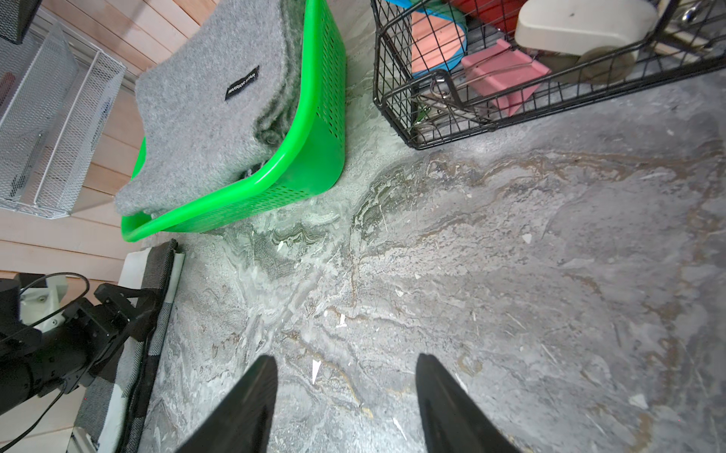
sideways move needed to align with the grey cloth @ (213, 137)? 14.5 cm left
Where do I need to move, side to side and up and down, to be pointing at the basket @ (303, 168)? 4.5 cm left, 2.8 cm up
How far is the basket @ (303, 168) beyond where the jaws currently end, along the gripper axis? About 16.1 cm
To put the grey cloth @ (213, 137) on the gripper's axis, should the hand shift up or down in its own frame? Up
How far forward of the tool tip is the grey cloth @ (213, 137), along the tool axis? About 20.8 cm
